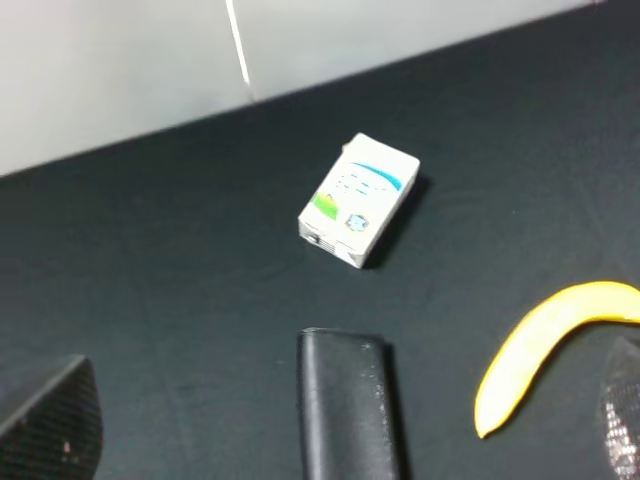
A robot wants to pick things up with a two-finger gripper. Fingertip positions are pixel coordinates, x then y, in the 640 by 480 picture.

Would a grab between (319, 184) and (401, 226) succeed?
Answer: Yes

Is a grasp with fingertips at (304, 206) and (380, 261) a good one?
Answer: Yes

